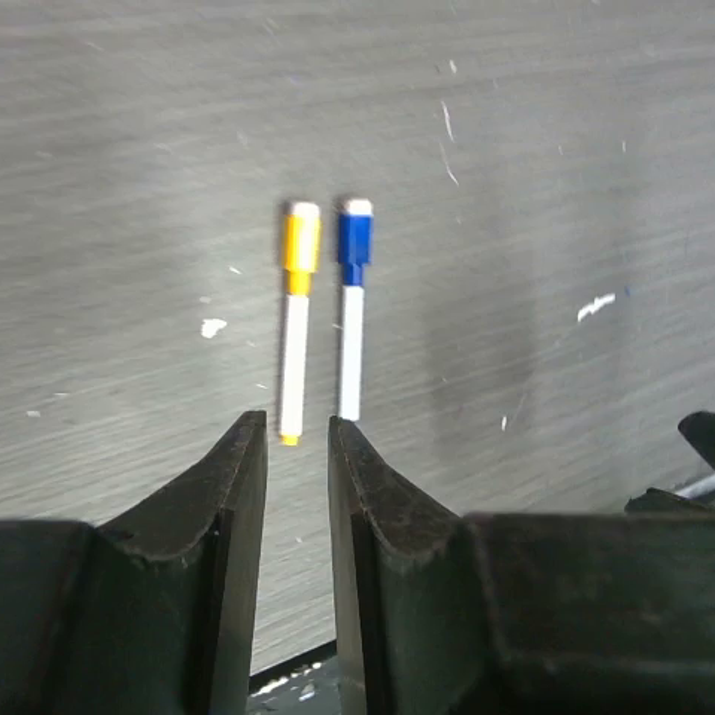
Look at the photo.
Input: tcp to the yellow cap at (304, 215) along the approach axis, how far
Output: About 129 mm.
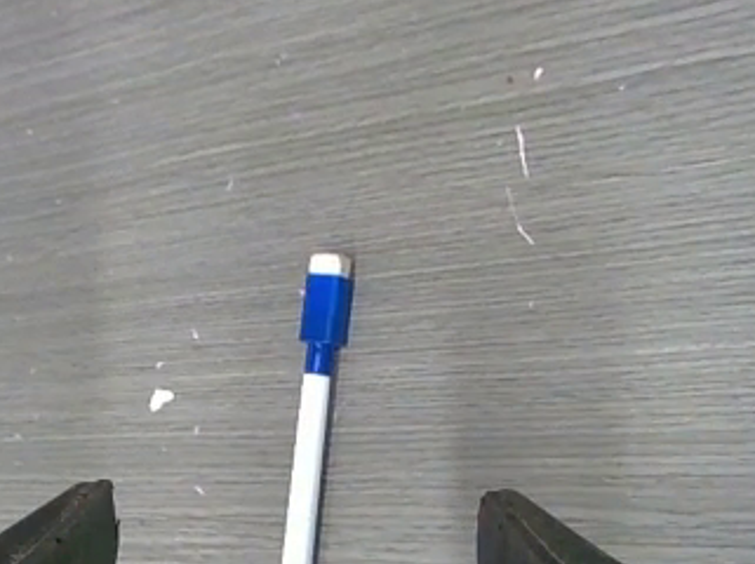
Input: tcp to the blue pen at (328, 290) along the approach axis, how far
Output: About 137 mm.
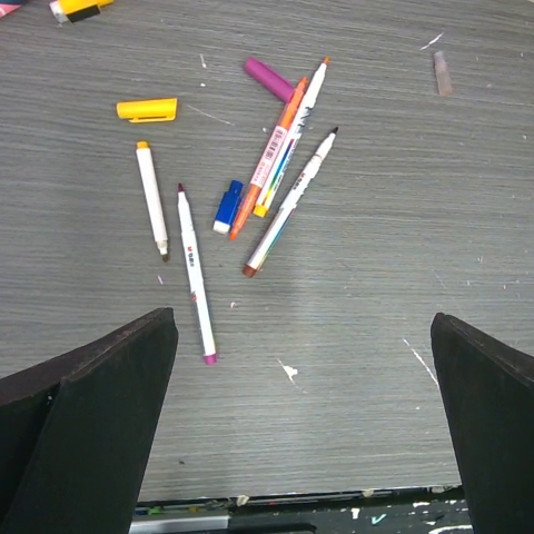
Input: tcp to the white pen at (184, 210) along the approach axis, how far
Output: About 153 mm.
